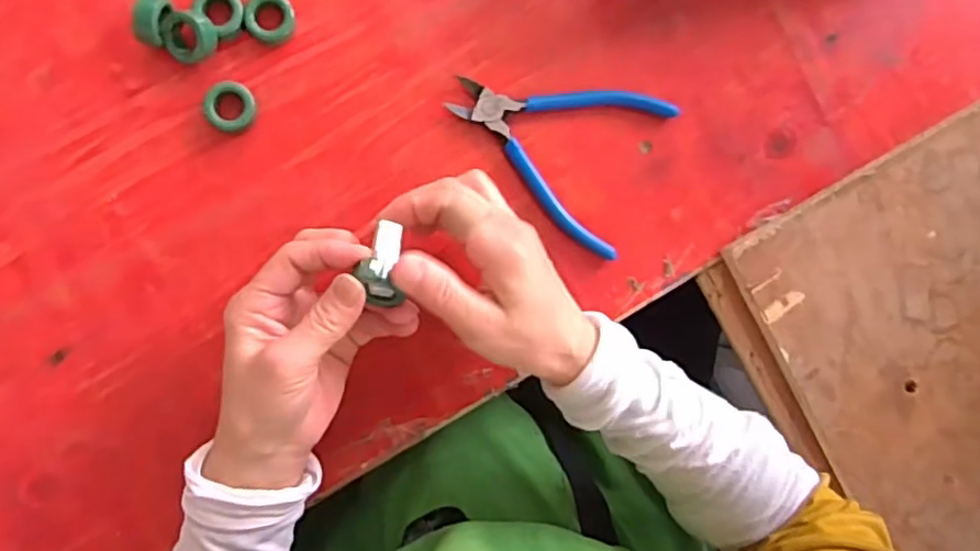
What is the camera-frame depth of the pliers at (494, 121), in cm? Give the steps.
Edges: (458, 76), (613, 260)
True size across the view ≈ 16.2 cm
Apparent size = √((613 - 458)² + (260 - 76)²) = 241 px
Focal length ≈ 670 px
Depth = focal length × true size / apparent size = 670 × 16.2 / 241 = 45.0 cm
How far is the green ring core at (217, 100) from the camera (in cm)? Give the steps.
Edges: (202, 107), (257, 107)
True size across the view ≈ 3.5 cm
Apparent size = 257 - 202 = 55 px
Depth = focal length × true size / apparent size = 670 × 3.5 / 55 = 42.6 cm
